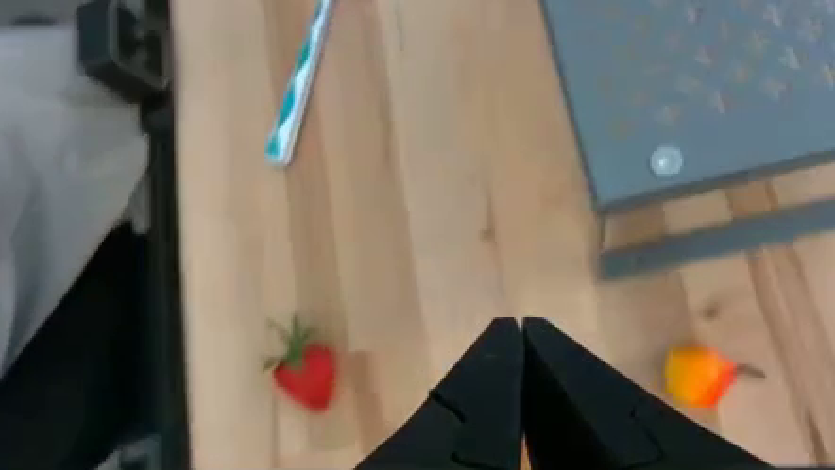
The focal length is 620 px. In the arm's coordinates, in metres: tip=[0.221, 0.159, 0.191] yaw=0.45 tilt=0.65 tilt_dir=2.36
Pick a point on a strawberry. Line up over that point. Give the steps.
Strawberry: at (305, 372)
Going straight down, the gripper lands at: (599, 383)
Gap right in the image ≈ -0.141 m
Gap up in the image ≈ 0.005 m
Image right, in the arm's axes = (cos(yaw), sin(yaw)) = (cos(0.45), sin(0.45)) = (0.900, 0.435)
Image up, in the arm's axes = (-sin(yaw), cos(yaw)) = (-0.435, 0.900)
Move = gap right · image right + gap up · image up = -0.141 · (0.900, 0.435) + 0.005 · (-0.435, 0.900) = (-0.129, -0.057) m
New position = tip + move = (0.221, 0.159) + (-0.129, -0.057) = (0.092, 0.102) m
Distance to move = √((-0.129)² + (-0.057)²) = 0.141 m
Lined up before the move (within 0.02 m)? 0.141 ≥ 0.02, so no
